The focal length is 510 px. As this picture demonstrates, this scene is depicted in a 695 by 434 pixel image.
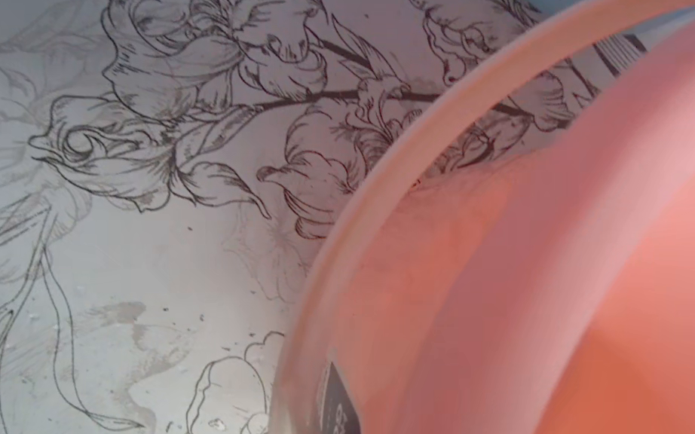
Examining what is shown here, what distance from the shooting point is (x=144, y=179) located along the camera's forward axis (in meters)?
0.23

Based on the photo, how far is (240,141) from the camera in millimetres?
235

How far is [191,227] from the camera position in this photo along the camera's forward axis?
231mm

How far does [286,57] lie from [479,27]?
101 millimetres

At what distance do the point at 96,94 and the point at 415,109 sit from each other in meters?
0.14

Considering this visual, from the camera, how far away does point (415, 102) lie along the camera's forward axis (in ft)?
0.83

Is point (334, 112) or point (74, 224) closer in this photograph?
point (74, 224)

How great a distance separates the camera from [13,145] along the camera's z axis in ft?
0.71

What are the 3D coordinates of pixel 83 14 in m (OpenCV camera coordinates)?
(-0.102, -0.074, 0.222)

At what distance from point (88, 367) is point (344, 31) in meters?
0.18

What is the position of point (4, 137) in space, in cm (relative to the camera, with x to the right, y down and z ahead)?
(-13.0, -2.8, 21.6)

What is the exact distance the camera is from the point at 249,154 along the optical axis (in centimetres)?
23.6

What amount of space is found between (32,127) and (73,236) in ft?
0.14

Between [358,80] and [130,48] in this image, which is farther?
[358,80]

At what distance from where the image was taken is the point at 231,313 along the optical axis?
0.768 ft

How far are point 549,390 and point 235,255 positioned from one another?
188mm

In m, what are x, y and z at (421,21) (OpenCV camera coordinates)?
(0.038, -0.090, 0.254)

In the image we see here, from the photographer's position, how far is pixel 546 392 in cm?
6.2

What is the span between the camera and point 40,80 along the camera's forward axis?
0.717 feet
